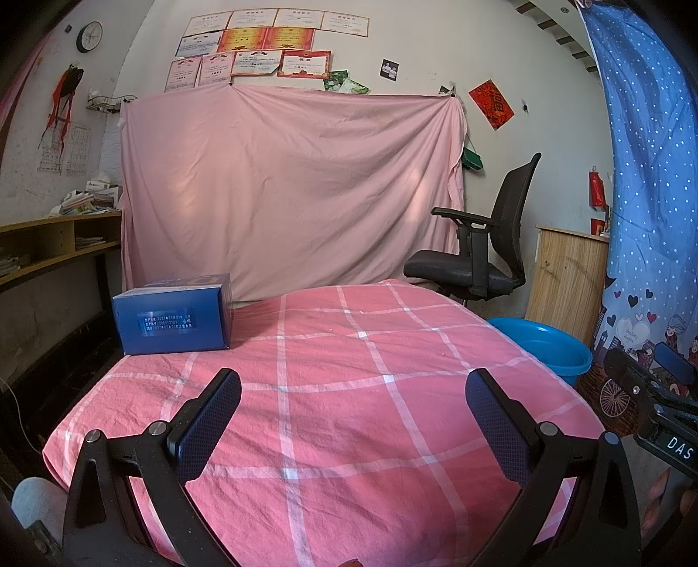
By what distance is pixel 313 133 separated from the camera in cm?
116.0

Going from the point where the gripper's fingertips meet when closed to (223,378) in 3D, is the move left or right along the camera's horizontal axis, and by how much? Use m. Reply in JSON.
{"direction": "left", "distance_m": 0.049}

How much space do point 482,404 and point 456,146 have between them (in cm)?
156.6

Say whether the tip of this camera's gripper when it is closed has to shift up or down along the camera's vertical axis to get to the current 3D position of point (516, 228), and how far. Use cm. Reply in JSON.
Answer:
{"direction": "up", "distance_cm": 26.6}

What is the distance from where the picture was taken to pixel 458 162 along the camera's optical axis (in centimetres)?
128.3

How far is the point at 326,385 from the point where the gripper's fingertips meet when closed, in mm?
134

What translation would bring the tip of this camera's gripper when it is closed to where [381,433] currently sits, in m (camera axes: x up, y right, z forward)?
(-0.077, 0.025, 0.064)

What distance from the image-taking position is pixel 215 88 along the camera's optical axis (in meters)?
0.95

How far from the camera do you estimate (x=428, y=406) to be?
221 mm

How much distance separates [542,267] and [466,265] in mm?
315

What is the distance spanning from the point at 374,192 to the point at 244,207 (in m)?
0.66

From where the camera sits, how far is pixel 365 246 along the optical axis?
4.448ft

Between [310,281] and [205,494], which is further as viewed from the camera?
[310,281]

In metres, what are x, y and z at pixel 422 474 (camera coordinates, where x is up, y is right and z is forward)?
(-0.129, 0.052, 0.155)

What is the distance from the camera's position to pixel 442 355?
12.14 inches

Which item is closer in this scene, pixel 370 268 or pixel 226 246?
pixel 226 246

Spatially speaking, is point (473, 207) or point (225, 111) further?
point (473, 207)

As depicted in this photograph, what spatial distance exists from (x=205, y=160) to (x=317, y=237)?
0.71 metres

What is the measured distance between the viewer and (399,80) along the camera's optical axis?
117.6cm

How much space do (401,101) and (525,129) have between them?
109.2 cm

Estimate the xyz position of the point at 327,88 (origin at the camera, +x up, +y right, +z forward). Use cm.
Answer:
(109.2, -12.0, 111.5)

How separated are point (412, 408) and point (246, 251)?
1205 millimetres

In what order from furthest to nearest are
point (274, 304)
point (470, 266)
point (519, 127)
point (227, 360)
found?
1. point (519, 127)
2. point (470, 266)
3. point (274, 304)
4. point (227, 360)

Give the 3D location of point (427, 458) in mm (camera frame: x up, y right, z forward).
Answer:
(-124, 58, 169)

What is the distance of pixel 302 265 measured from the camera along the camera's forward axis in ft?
4.35

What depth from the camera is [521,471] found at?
5.3cm

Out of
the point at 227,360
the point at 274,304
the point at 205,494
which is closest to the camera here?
the point at 205,494
